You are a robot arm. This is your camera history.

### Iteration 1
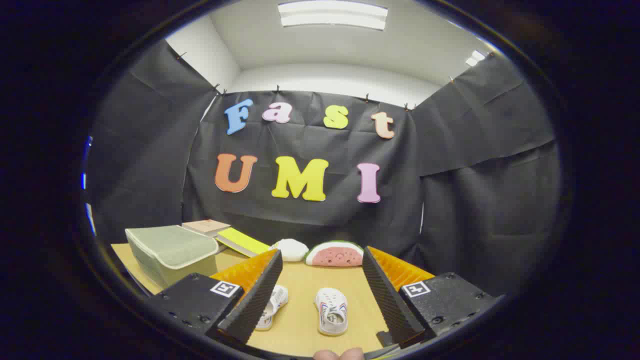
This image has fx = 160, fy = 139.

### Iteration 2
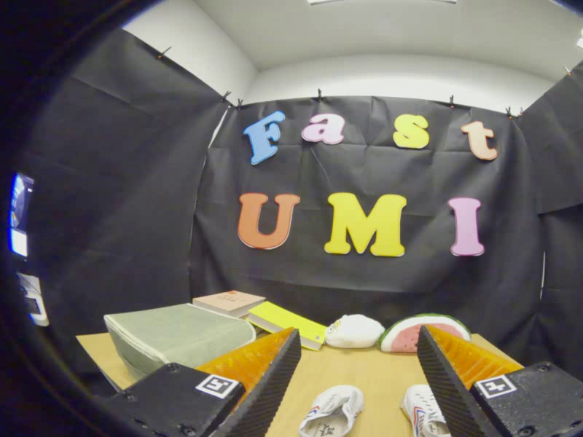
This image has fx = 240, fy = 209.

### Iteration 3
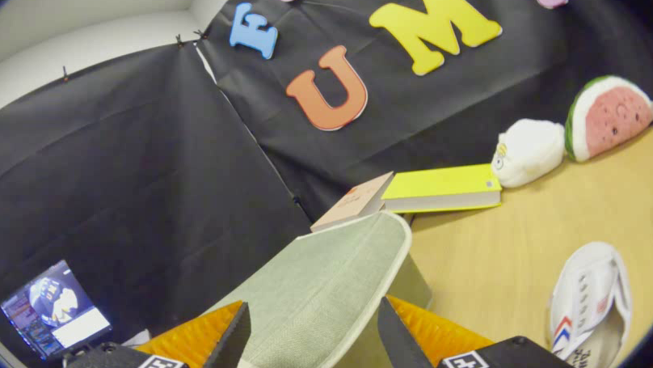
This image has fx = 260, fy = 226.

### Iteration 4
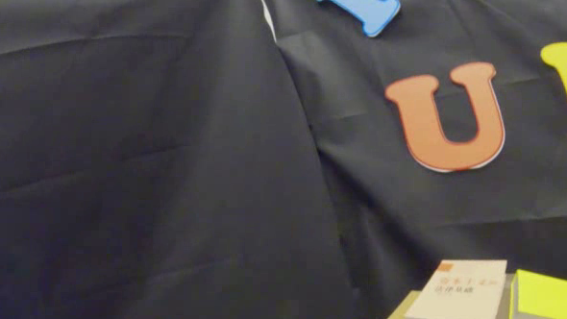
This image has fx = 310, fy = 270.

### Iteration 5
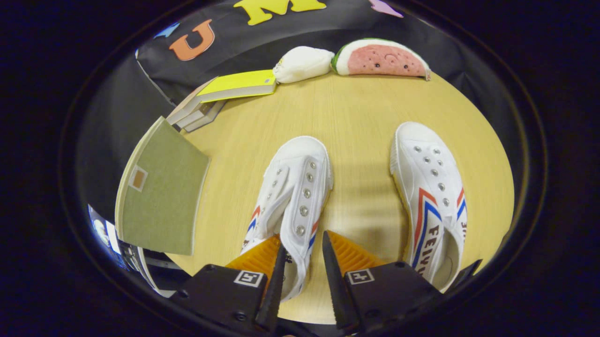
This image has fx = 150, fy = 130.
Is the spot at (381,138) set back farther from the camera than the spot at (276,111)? nope
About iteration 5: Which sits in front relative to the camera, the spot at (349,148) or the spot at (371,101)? the spot at (349,148)
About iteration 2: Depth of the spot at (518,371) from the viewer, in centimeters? 3.7 cm
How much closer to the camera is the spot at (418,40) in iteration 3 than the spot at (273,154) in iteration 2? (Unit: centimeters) 59.9 cm
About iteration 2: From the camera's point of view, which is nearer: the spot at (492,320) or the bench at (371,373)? the bench at (371,373)
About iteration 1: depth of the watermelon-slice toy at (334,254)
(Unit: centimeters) 64.5 cm
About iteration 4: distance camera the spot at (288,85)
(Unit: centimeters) 102.1 cm
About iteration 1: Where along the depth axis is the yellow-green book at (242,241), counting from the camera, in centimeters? 65.2 cm
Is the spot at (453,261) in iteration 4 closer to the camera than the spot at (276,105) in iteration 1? yep
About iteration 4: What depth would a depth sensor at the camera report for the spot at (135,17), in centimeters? 79.5 cm
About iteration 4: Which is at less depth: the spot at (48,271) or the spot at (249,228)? the spot at (48,271)
